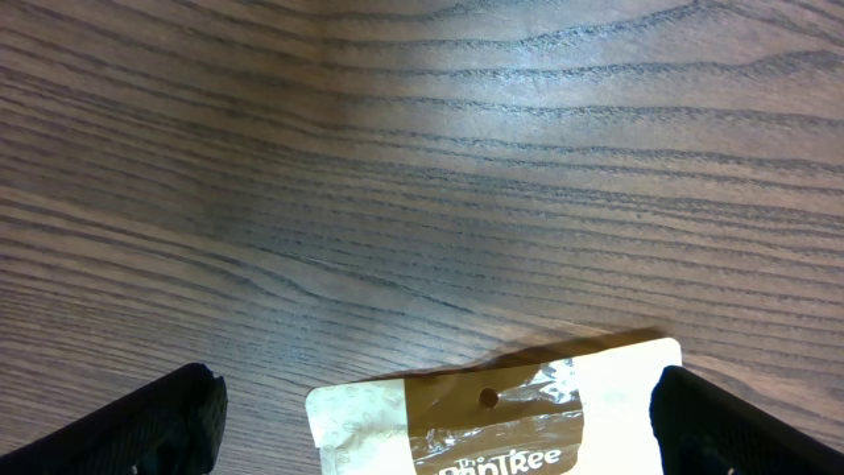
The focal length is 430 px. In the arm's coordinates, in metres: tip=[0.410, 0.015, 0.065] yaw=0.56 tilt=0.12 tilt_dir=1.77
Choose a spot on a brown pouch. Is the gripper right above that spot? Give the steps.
Brown pouch: pixel (549, 417)
Where the gripper would land: (413, 264)
Offset right in the picture ~ 0.054 m
Offset up in the picture ~ -0.061 m
Picture right, in the arm's axes = (cos(yaw), sin(yaw)) = (cos(0.56), sin(0.56)) = (0.847, 0.531)
Picture up, in the arm's axes = (-sin(yaw), cos(yaw)) = (-0.531, 0.847)
Move = offset right * picture right + offset up * picture up = 0.054 * (0.847, 0.531) + (-0.061) * (-0.531, 0.847) = (0.078, -0.023) m
Goal = tip + move = (0.410, 0.015) + (0.078, -0.023) = (0.488, -0.008) m
Length of the move = sqrt(0.078**2 + (-0.023)**2) = 0.081 m
Lined up (within 0.02 m)? 0.081 >= 0.02, so no
